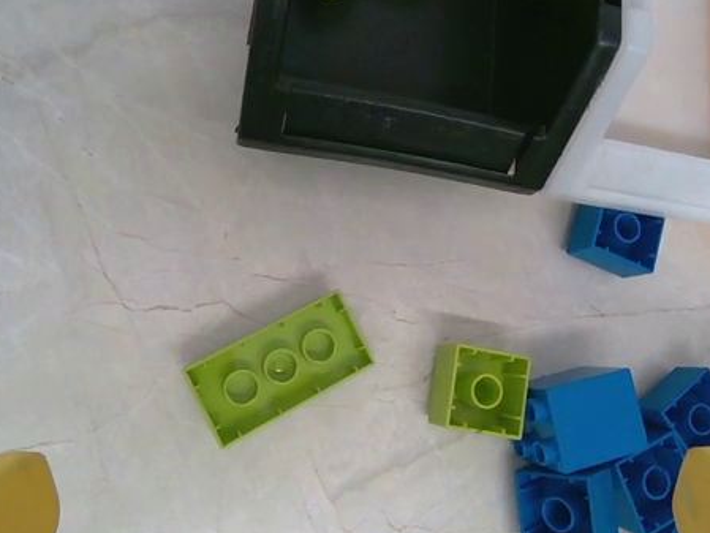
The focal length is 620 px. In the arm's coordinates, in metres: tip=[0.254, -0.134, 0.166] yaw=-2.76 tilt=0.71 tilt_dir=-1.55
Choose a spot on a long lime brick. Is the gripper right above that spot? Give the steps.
Long lime brick: at (279, 367)
Spot straight below the gripper: (249, 421)
Gap right in the image ≈ 0.010 m
Gap up in the image ≈ 0.019 m
Image right, in the arm's axes = (cos(yaw), sin(yaw)) = (cos(-2.76), sin(-2.76)) = (-0.928, -0.372)
Image up, in the arm's axes = (-sin(yaw), cos(yaw)) = (0.372, -0.928)
Move = gap right * image right + gap up * image up = 0.010 * (-0.928, -0.372) + 0.019 * (0.372, -0.928) = (-0.002, -0.021) m
Target = tip + move = (0.254, -0.134) + (-0.002, -0.021) = (0.252, -0.155) m
Distance to move = sqrt((-0.002)^2 + (-0.021)^2) = 0.021 m
Lined up (within 0.02 m)? 0.021 >= 0.02, so no
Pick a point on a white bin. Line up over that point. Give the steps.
White bin: at (685, 177)
Spot straight below the gripper: (249, 421)
Gap right in the image ≈ 0.167 m
Gap up in the image ≈ 0.094 m
Image right, in the arm's axes = (cos(yaw), sin(yaw)) = (cos(-2.76), sin(-2.76)) = (-0.928, -0.372)
Image up, in the arm's axes = (-sin(yaw), cos(yaw)) = (0.372, -0.928)
Move = gap right * image right + gap up * image up = 0.167 * (-0.928, -0.372) + 0.094 * (0.372, -0.928) = (-0.120, -0.149) m
Target = tip + move = (0.254, -0.134) + (-0.120, -0.149) = (0.134, -0.283) m
Distance to move = sqrt((-0.120)^2 + (-0.149)^2) = 0.191 m
Lined up before moving (within 0.02 m)? 0.191 >= 0.02, so no
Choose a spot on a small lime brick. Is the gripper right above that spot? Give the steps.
Small lime brick: at (478, 391)
Spot straight below the gripper: (249, 421)
Gap right in the image ≈ 0.087 m
Gap up in the image ≈ 0.009 m
Image right, in the arm's axes = (cos(yaw), sin(yaw)) = (cos(-2.76), sin(-2.76)) = (-0.928, -0.372)
Image up, in the arm's axes = (-sin(yaw), cos(yaw)) = (0.372, -0.928)
Move = gap right * image right + gap up * image up = 0.087 * (-0.928, -0.372) + 0.009 * (0.372, -0.928) = (-0.077, -0.041) m
Target = tip + move = (0.254, -0.134) + (-0.077, -0.041) = (0.177, -0.175) m
Distance to move = sqrt((-0.077)^2 + (-0.041)^2) = 0.087 m
Lined up (within 0.02 m)? 0.087 >= 0.02, so no
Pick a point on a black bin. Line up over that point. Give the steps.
Black bin: at (400, 130)
Spot straight below the gripper: (249, 421)
Gap right in the image ≈ 0.045 m
Gap up in the image ≈ 0.102 m
Image right, in the arm's axes = (cos(yaw), sin(yaw)) = (cos(-2.76), sin(-2.76)) = (-0.928, -0.372)
Image up, in the arm's axes = (-sin(yaw), cos(yaw)) = (0.372, -0.928)
Move = gap right * image right + gap up * image up = 0.045 * (-0.928, -0.372) + 0.102 * (0.372, -0.928) = (-0.004, -0.111) m
Target = tip + move = (0.254, -0.134) + (-0.004, -0.111) = (0.250, -0.245) m
Distance to move = sqrt((-0.004)^2 + (-0.111)^2) = 0.111 m
Lined up before moving (within 0.02 m)? 0.111 >= 0.02, so no
